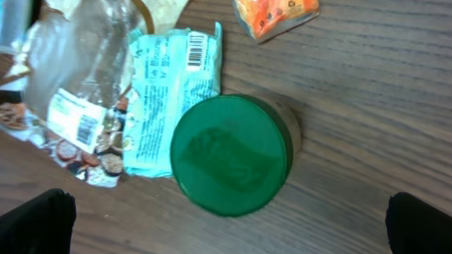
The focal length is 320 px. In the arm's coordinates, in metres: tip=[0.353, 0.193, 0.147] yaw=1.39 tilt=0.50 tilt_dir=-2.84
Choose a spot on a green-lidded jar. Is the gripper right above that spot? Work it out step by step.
Green-lidded jar: pixel (230, 153)
Spot straight below the gripper: (273, 158)
Error right in the picture ≈ -0.023 m
Error up in the picture ≈ 0.002 m
Picture right, in the arm's axes = (cos(yaw), sin(yaw)) = (cos(1.39), sin(1.39)) = (0.180, 0.984)
Picture up, in the arm's axes = (-sin(yaw), cos(yaw)) = (-0.984, 0.180)
Move = error right × picture right + error up × picture up = -0.023 × (0.180, 0.984) + 0.002 × (-0.984, 0.180) = (-0.006, -0.022) m
Goal = tip + move = (0.353, 0.193) + (-0.006, -0.022) = (0.347, 0.171) m
Distance to move = √((-0.006)² + (-0.022)²) = 0.023 m
Lined up (within 0.02 m)? 0.023 ≥ 0.02, so no
